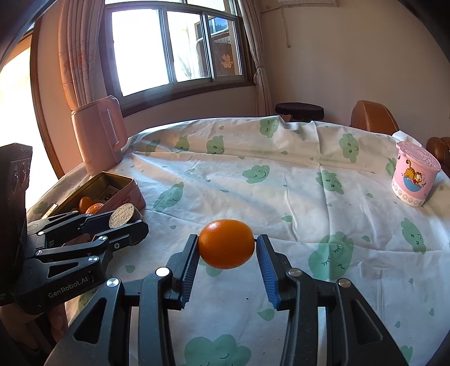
Would the pink kettle appear on the left or right if this photo were shown unmirrored? left
If this photo were rotated 180 degrees, would the pink kettle end up to the left or right of the orange at (225, 241)? right
